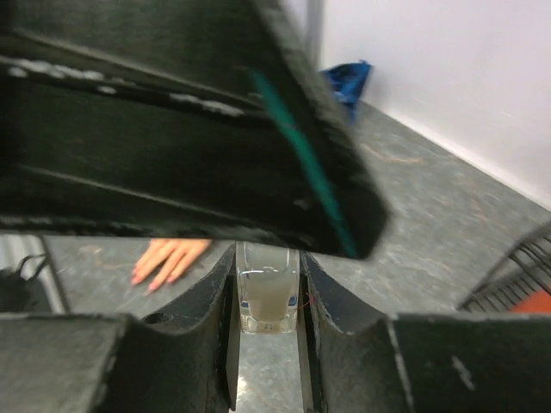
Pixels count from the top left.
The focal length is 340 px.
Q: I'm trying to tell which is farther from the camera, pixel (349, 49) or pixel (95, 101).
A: Pixel (349, 49)
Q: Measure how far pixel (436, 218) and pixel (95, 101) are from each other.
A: About 0.590 m
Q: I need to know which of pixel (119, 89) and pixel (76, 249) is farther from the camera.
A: Pixel (76, 249)
